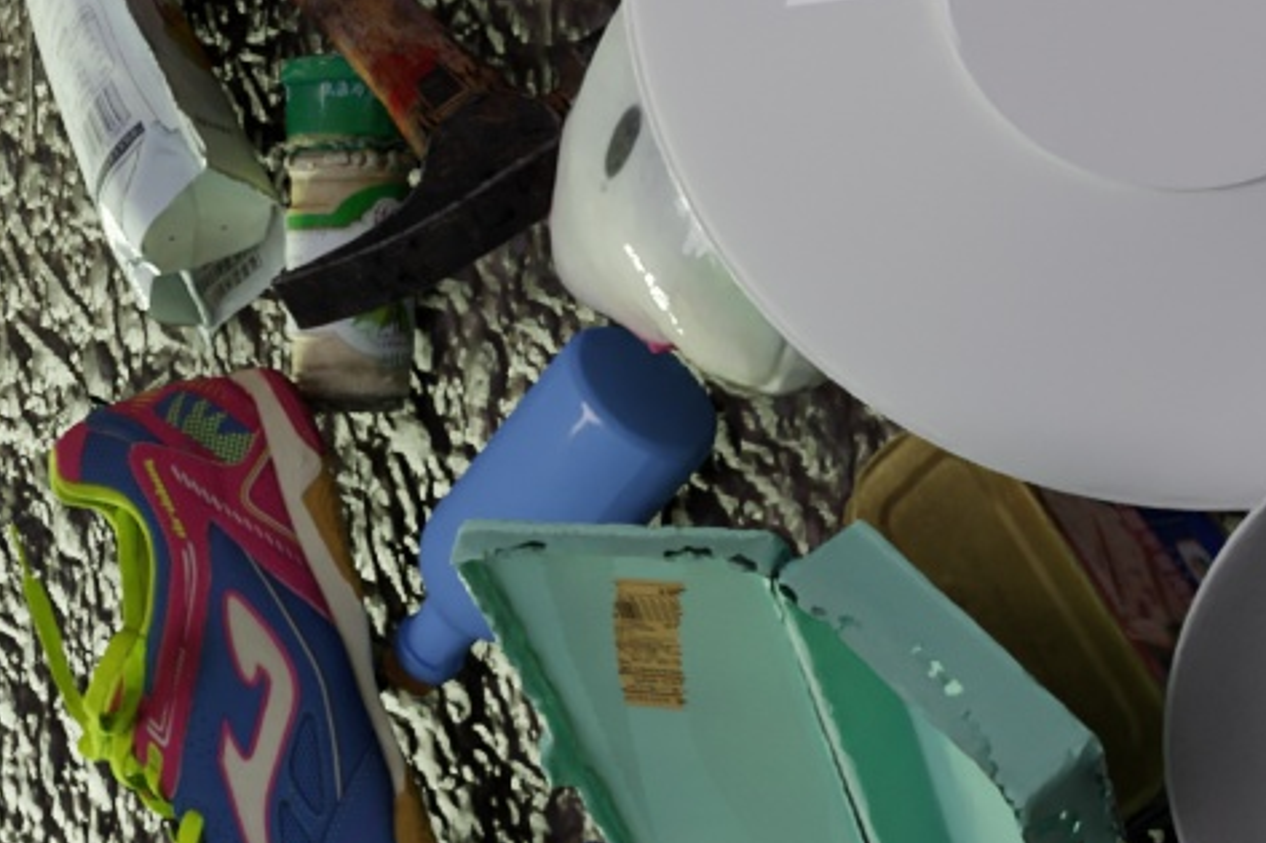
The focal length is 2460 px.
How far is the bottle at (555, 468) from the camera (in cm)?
68.3
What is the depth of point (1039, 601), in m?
0.508
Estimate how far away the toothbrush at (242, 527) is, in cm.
82.2
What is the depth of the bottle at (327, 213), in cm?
75.2
